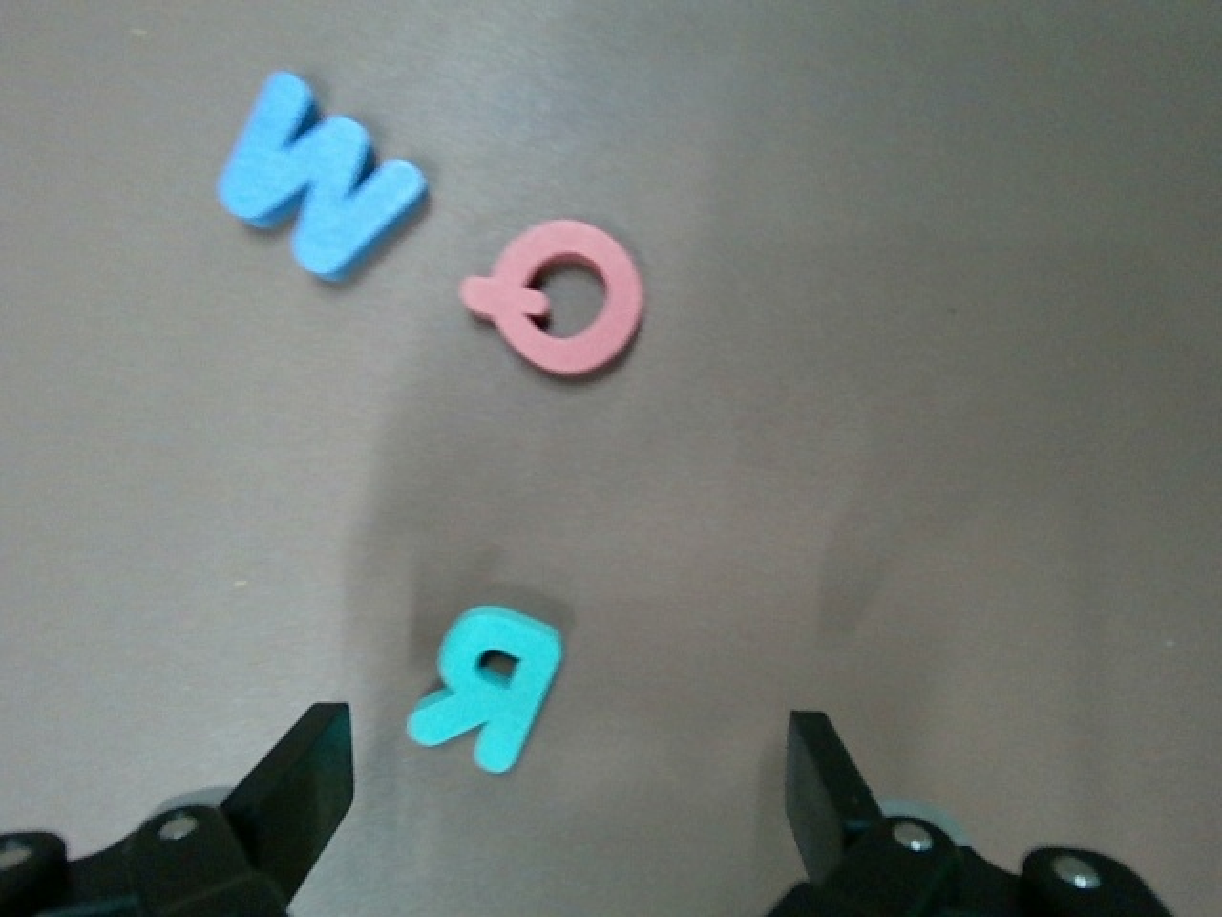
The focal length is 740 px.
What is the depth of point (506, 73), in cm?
16.4
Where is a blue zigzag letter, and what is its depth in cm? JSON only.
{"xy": [291, 161], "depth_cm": 15.6}
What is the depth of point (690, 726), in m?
0.174
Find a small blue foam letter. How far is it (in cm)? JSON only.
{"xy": [478, 698], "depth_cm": 16.5}
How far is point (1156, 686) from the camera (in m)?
0.178
